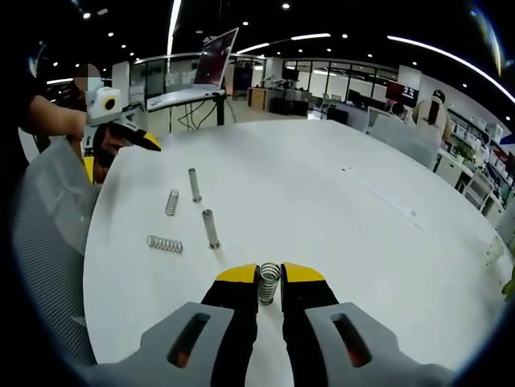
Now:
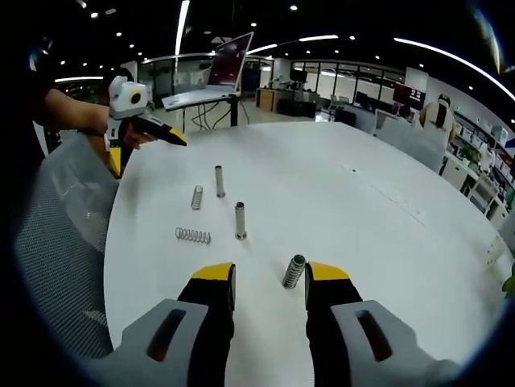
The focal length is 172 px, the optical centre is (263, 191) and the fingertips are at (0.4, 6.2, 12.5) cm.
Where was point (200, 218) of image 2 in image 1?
[174, 224]
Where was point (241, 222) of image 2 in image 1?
[211, 231]
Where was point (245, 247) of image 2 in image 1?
[218, 258]
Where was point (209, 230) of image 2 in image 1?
[181, 239]
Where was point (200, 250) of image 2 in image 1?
[173, 260]
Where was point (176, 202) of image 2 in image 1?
[151, 208]
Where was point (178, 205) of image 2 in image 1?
[152, 211]
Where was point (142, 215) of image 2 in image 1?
[117, 222]
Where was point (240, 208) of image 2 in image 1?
[208, 216]
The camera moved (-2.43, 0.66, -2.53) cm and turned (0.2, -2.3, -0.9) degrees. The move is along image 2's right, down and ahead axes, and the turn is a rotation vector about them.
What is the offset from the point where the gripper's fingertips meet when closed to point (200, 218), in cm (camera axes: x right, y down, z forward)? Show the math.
Same point in image 1: (174, 224)
Lens distortion: too large to triangulate
Depth ~ 25.9 cm
Right of the camera ~ -10.1 cm
Down from the camera ~ 4.3 cm
Offset = (right, down, depth) - fingertips = (-10.1, 4.3, 25.9) - (0.4, 6.2, 12.5) = (-10.5, -1.9, 13.4) cm
Between the fingers? no
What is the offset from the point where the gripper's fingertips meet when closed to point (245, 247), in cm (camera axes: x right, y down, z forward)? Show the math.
Same point in image 1: (218, 258)
Lens distortion: too large to triangulate
Depth ~ 22.1 cm
Right of the camera ~ -2.4 cm
Down from the camera ~ 7.6 cm
Offset = (right, down, depth) - fingertips = (-2.4, 7.6, 22.1) - (0.4, 6.2, 12.5) = (-2.8, 1.4, 9.6) cm
Between the fingers? no
